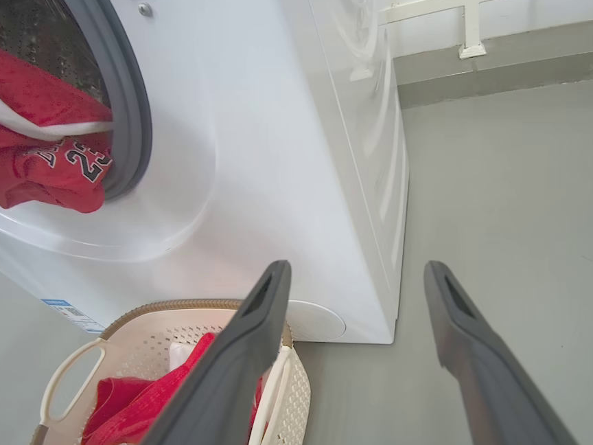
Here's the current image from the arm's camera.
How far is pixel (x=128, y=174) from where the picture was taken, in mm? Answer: 356 mm, roughly.
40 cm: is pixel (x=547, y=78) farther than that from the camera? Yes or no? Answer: Yes
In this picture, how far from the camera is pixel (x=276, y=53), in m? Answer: 0.211 m from the camera.
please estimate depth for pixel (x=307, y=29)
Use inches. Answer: It's roughly 8.8 in from the lens.
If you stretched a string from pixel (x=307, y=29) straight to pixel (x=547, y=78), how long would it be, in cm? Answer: About 86.8 cm, straight-line.
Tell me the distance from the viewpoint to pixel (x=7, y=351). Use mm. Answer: It's about 774 mm away.
